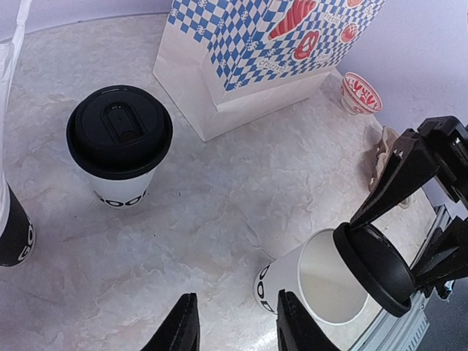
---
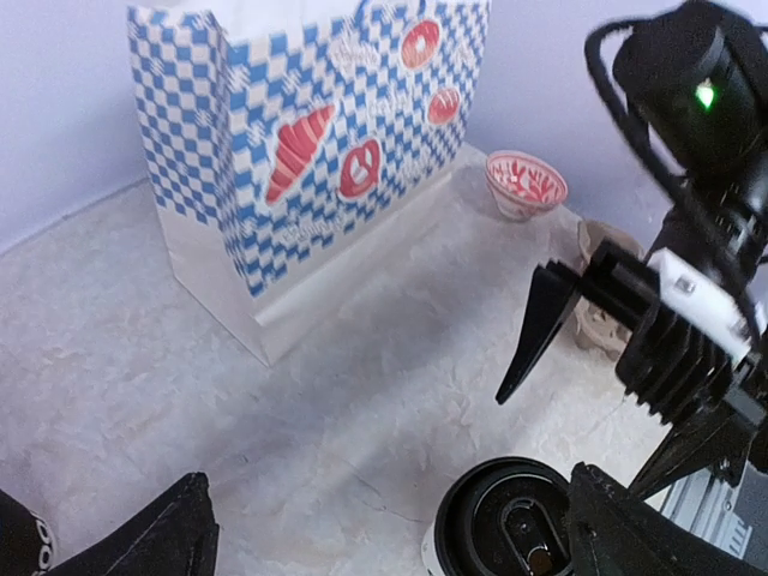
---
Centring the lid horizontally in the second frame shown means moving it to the left.
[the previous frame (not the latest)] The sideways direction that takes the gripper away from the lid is right.
